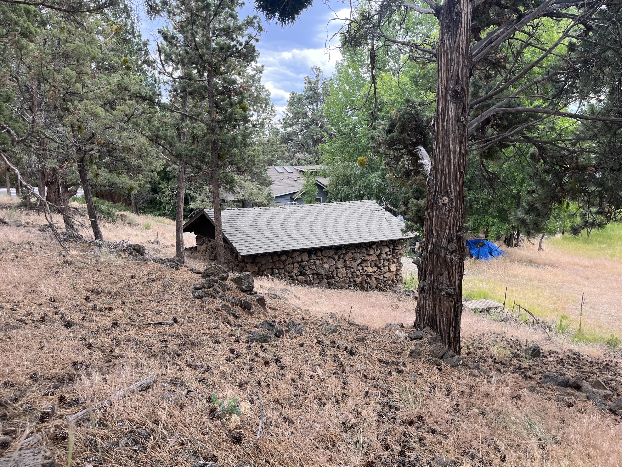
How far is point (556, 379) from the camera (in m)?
6.135
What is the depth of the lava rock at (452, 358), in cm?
630.0
